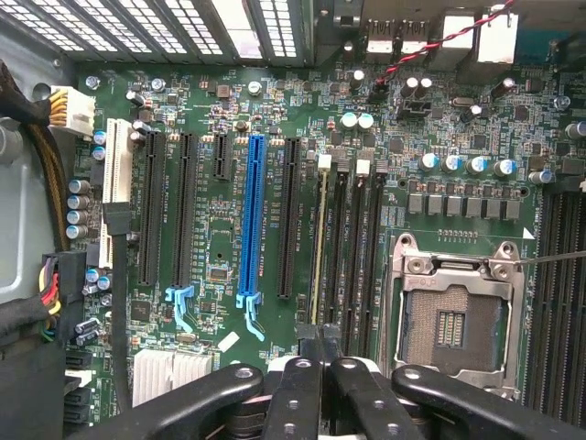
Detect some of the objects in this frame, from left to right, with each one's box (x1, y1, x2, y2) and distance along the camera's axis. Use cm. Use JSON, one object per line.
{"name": "black cable", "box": [0, 60, 70, 252], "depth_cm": 17.0}
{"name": "white power connector", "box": [50, 85, 95, 137], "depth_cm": 20.6}
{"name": "green motherboard", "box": [72, 62, 564, 423], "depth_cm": 21.2}
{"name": "white expansion slot", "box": [99, 118, 134, 269], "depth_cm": 20.5}
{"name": "black cable", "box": [103, 203, 132, 412], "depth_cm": 19.8}
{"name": "white expansion slot", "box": [133, 349, 212, 406], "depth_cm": 21.1}
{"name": "black expansion slot", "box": [137, 132, 166, 286], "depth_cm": 20.6}
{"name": "black expansion slot", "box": [171, 133, 199, 288], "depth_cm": 21.0}
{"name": "black expansion slot", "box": [212, 134, 232, 181], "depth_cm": 20.4}
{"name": "blue expansion slot", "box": [236, 135, 266, 340], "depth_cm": 20.4}
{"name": "black expansion slot", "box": [277, 138, 301, 299], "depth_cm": 20.6}
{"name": "black expansion slot", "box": [324, 159, 350, 324], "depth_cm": 20.6}
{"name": "black expansion slot", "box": [342, 177, 366, 356], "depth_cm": 20.6}
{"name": "black expansion slot", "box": [359, 160, 388, 358], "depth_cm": 19.5}
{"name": "silver CPU socket", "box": [379, 234, 525, 399], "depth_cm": 20.2}
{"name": "black expansion slot", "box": [524, 190, 586, 427], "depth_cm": 19.7}

